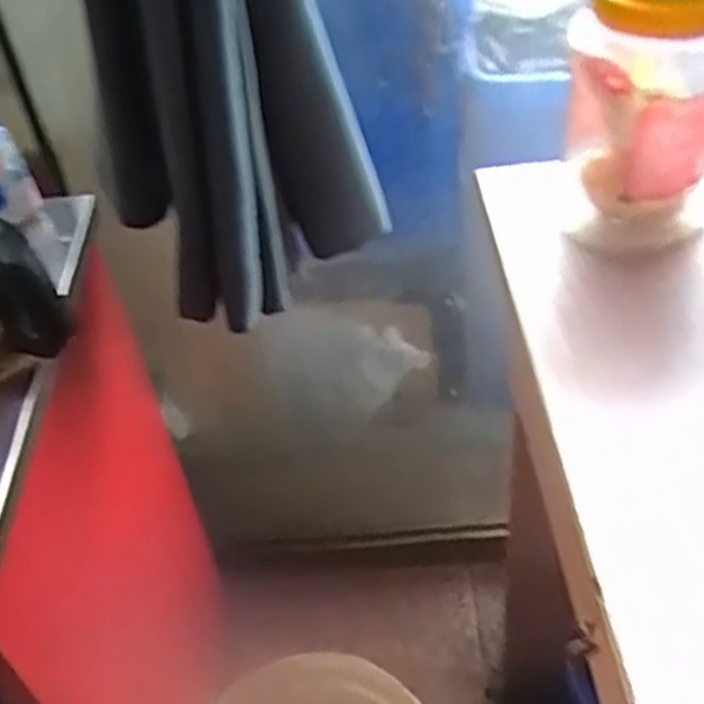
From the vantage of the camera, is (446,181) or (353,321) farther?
(353,321)

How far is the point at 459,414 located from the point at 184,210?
32.20 inches

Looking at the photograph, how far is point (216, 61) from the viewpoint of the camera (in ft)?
1.743

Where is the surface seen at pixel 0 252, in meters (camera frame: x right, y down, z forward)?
(-0.236, -0.067, 0.603)

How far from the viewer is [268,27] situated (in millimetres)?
545

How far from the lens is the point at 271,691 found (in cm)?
89.2

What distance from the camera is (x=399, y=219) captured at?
121.2cm

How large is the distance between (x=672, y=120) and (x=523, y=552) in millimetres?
538

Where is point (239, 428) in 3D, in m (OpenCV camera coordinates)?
(-0.187, 0.127, 1.469)

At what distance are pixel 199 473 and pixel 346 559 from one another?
12.76 inches

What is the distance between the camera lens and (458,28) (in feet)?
3.399

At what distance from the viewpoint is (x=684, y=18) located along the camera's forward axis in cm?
46.1

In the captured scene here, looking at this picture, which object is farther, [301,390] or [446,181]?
[301,390]

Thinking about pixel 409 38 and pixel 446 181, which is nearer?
pixel 409 38

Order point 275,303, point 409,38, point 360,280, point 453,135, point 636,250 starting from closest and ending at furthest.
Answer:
point 636,250 < point 275,303 < point 409,38 < point 453,135 < point 360,280

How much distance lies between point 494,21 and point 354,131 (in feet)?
2.409

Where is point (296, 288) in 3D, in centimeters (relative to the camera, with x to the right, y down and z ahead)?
(-7.9, -9.2, 126.6)

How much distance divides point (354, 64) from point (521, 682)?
761mm

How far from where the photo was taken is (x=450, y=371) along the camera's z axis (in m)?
1.119

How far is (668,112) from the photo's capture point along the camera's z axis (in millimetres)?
496

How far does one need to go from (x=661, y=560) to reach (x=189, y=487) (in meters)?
1.223

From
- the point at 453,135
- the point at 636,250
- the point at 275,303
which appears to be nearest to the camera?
the point at 636,250

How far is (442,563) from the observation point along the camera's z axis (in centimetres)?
133.4
